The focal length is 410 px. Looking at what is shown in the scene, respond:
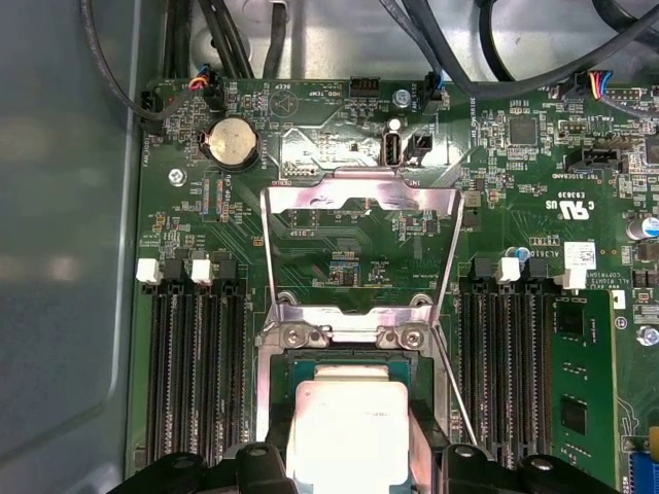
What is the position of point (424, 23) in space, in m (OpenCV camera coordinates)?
(0.031, -0.073, 0.130)

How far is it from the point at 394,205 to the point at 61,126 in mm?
120

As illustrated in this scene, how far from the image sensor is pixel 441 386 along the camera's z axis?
6.35 inches

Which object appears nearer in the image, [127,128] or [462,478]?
[462,478]

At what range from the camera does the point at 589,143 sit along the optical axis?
17.2 centimetres

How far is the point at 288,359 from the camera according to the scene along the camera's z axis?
0.16 meters

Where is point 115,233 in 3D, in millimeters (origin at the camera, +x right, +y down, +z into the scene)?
(-82, -7, 158)

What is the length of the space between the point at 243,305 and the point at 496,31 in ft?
0.56

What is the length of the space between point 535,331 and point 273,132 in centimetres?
13.4

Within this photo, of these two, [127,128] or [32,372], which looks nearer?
[32,372]

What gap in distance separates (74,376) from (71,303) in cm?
2.4

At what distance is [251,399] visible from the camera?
0.532ft

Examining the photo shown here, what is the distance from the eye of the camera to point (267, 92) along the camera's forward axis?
0.17 meters

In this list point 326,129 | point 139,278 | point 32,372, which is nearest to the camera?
point 32,372

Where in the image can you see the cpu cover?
(308, 195)

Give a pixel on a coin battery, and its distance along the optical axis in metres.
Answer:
(232, 139), 0.167 metres

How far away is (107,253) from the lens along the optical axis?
0.15 meters

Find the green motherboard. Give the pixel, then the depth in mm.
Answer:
(515,174), 171 mm

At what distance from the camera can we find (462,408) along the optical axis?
16.0 centimetres

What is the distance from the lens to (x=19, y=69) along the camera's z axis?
107 millimetres
